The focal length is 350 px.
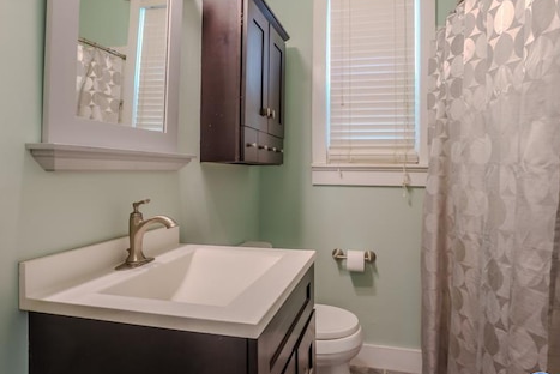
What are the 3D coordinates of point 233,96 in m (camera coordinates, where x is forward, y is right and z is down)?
(1.46, -0.20, -0.39)

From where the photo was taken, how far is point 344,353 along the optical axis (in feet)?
5.31

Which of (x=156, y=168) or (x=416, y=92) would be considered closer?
(x=156, y=168)

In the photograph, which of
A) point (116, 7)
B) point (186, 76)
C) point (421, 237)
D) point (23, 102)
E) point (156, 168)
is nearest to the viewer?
point (23, 102)

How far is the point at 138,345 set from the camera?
710 millimetres

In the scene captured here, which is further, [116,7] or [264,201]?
[264,201]

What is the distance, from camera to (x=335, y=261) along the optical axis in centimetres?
220

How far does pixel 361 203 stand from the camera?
7.05ft

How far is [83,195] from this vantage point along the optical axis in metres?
0.93

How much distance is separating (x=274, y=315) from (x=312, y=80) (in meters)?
1.75

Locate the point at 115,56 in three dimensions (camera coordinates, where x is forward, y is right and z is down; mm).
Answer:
(1007, -485, -387)

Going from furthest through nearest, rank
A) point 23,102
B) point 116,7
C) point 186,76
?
point 186,76
point 116,7
point 23,102

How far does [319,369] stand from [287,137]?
52.4 inches

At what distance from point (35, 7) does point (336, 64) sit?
172cm

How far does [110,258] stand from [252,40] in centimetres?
107

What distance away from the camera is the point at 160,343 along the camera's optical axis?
70 cm

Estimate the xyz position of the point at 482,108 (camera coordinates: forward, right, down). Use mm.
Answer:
(1275, 761, -297)

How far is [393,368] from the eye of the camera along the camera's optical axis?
6.94ft

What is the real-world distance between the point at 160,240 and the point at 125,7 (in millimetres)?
762

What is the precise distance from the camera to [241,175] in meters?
2.02

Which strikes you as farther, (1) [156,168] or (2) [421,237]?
(2) [421,237]

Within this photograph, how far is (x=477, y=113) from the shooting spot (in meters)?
1.31

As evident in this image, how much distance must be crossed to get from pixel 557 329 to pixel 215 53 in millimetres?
1471
